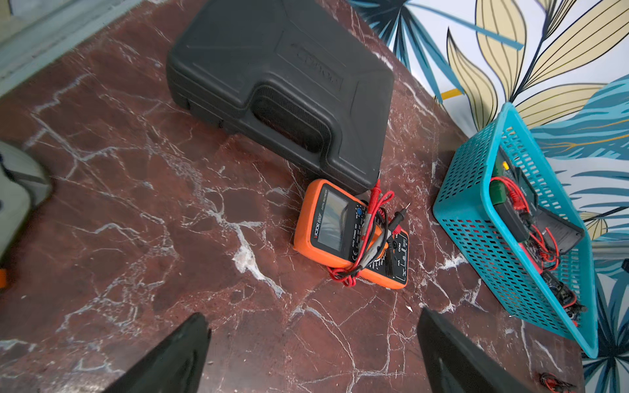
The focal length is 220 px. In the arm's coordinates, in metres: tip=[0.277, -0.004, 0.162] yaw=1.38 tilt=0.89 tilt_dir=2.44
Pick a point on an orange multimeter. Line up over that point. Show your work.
Orange multimeter: at (333, 213)
Where the gripper would land: (235, 288)
Offset right in the image ≈ 0.085 m
Offset up in the image ≈ 0.071 m
Image right, in the arm's axes = (cos(yaw), sin(yaw)) = (cos(1.38), sin(1.38)) = (0.190, 0.982)
Image up, in the arm's axes = (-sin(yaw), cos(yaw)) = (-0.982, 0.190)
Move = offset right · image right + offset up · image up = 0.085 · (0.190, 0.982) + 0.071 · (-0.982, 0.190) = (-0.054, 0.097) m
Target = tip + move = (0.277, -0.004) + (-0.054, 0.097) = (0.223, 0.093) m
Distance to move = √((-0.054)² + 0.097²) = 0.111 m
Lined up to begin with (within 0.02 m)? 0.111 ≥ 0.02, so no
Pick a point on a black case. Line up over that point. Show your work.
Black case: at (269, 71)
Where the gripper would land: (235, 288)
Offset right in the image ≈ -0.001 m
Offset up in the image ≈ 0.190 m
Image right, in the arm's axes = (cos(yaw), sin(yaw)) = (cos(1.38), sin(1.38)) = (0.190, 0.982)
Image up, in the arm's axes = (-sin(yaw), cos(yaw)) = (-0.982, 0.190)
Move = offset right · image right + offset up · image up = -0.001 · (0.190, 0.982) + 0.190 · (-0.982, 0.190) = (-0.187, 0.035) m
Target = tip + move = (0.277, -0.004) + (-0.187, 0.035) = (0.090, 0.031) m
Distance to move = √((-0.187)² + 0.035²) = 0.190 m
Lined up to begin with (within 0.02 m)? 0.190 ≥ 0.02, so no
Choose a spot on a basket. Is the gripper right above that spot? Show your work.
Basket: at (466, 215)
Where the gripper would land: (235, 288)
Offset right in the image ≈ 0.311 m
Offset up in the image ≈ 0.088 m
Image right, in the arm's axes = (cos(yaw), sin(yaw)) = (cos(1.38), sin(1.38)) = (0.190, 0.982)
Image up, in the arm's axes = (-sin(yaw), cos(yaw)) = (-0.982, 0.190)
Move = offset right · image right + offset up · image up = 0.311 · (0.190, 0.982) + 0.088 · (-0.982, 0.190) = (-0.027, 0.322) m
Target = tip + move = (0.277, -0.004) + (-0.027, 0.322) = (0.250, 0.318) m
Distance to move = √((-0.027)² + 0.322²) = 0.323 m
Lined up (within 0.02 m)? 0.323 ≥ 0.02, so no
